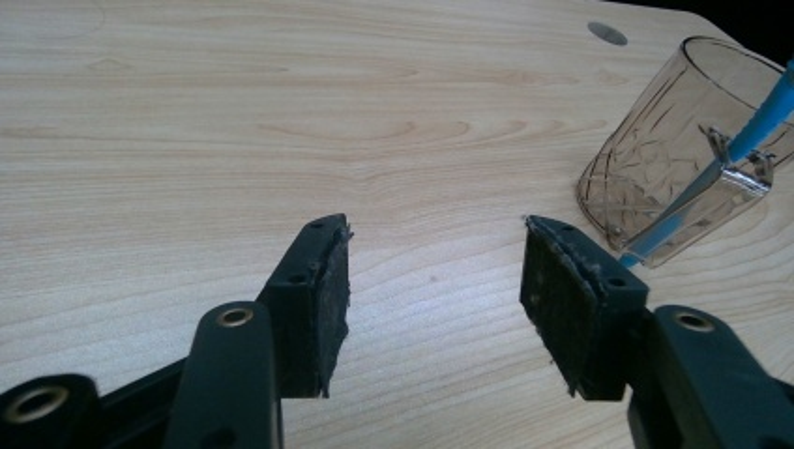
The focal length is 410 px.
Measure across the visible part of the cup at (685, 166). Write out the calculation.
Real size ≈ 13.0 cm
Edge pixels: (622, 253), (765, 60)
Apparent size = √((765 − 622)² + (253 − 60)²) = 240 px
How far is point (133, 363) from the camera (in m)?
0.149
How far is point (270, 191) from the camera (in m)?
0.211
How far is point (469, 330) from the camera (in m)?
0.191
